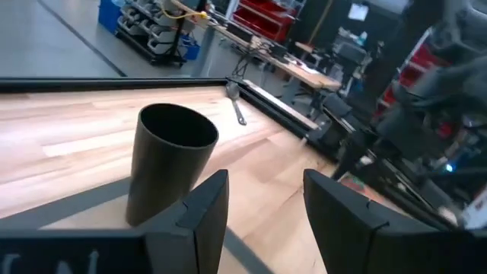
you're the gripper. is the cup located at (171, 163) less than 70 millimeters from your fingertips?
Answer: No.
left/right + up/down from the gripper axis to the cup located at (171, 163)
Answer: 76 millimeters left, 39 millimeters down.
